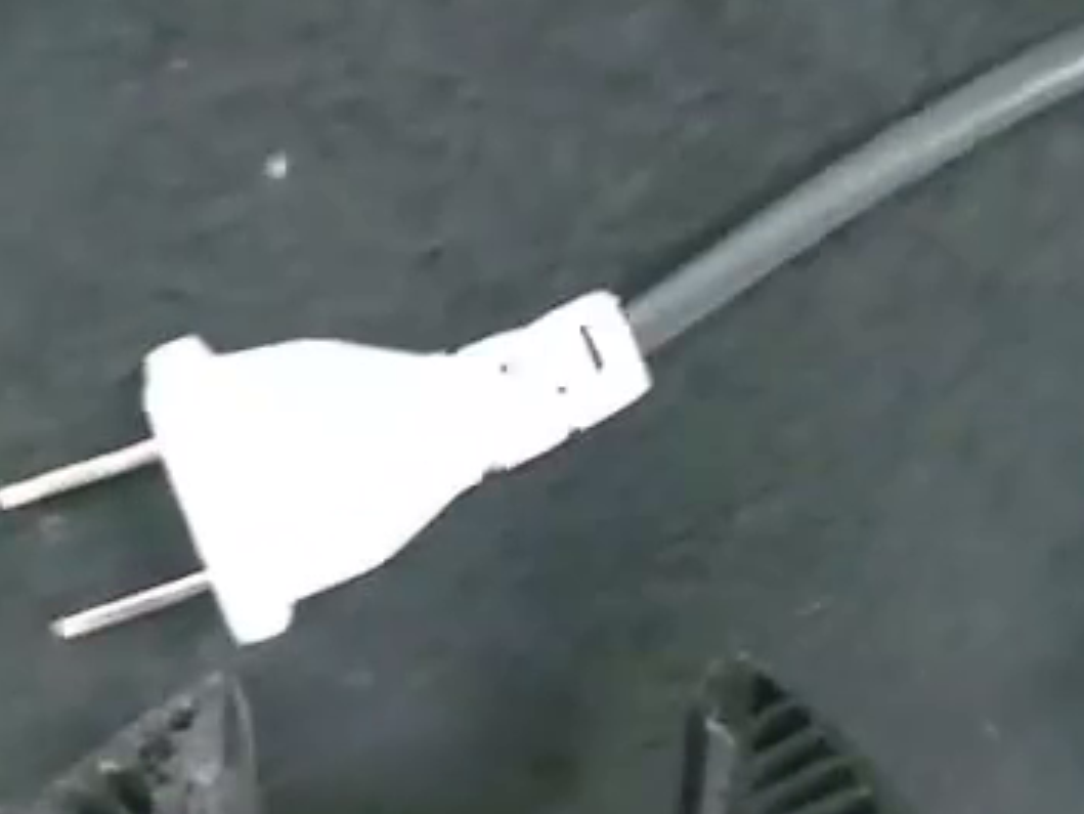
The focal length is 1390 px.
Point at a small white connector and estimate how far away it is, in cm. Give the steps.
Position in the image: (311, 453)
Edges: (260, 348), (394, 553)
Span in the image = √((394 − 260)² + (553 − 348)²) = 245 px
Real span ≈ 2.3 cm
Distance from the camera = focal length × real span / span in the image = 1390 × 2.3 / 245 = 13.0 cm
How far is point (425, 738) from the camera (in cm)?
14.0
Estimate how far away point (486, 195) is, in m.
0.117
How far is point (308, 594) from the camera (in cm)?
13.0
